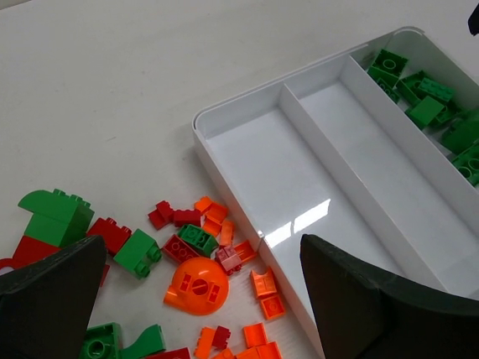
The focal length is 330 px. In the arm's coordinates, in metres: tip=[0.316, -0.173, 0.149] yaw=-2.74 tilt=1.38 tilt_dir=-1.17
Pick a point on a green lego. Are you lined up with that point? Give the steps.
Green lego: pixel (99, 354)
Going straight down, the gripper lands at: (208, 299)
Gap right in the image ≈ -0.081 m
Gap up in the image ≈ -0.040 m
Image right, in the arm's axes = (cos(yaw), sin(yaw)) = (cos(-2.74), sin(-2.74)) = (-0.920, -0.391)
Image up, in the arm's axes = (-sin(yaw), cos(yaw)) = (0.391, -0.920)
Move = gap right × image right + gap up × image up = -0.081 × (-0.920, -0.391) + (-0.040) × (0.391, -0.920) = (0.059, 0.068) m
New position = tip + move = (0.316, -0.173) + (0.059, 0.068) = (0.375, -0.105) m
Distance to move = √(0.059² + 0.068²) = 0.090 m
Lined up (within 0.02 m)? 0.090 ≥ 0.02, so no
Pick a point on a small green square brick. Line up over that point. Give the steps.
Small green square brick: pixel (422, 113)
Going straight down, the gripper lands at: (208, 299)
Gap right in the image ≈ 0.202 m
Gap up in the image ≈ 0.164 m
Image right, in the arm's axes = (cos(yaw), sin(yaw)) = (cos(-2.74), sin(-2.74)) = (-0.920, -0.391)
Image up, in the arm's axes = (-sin(yaw), cos(yaw)) = (0.391, -0.920)
Move = gap right × image right + gap up × image up = 0.202 × (-0.920, -0.391) + 0.164 × (0.391, -0.920) = (-0.122, -0.230) m
New position = tip + move = (0.316, -0.173) + (-0.122, -0.230) = (0.194, -0.403) m
Distance to move = √((-0.122)² + (-0.230)²) = 0.260 m
Lined up before moving (within 0.02 m)? 0.260 ≥ 0.02, so no
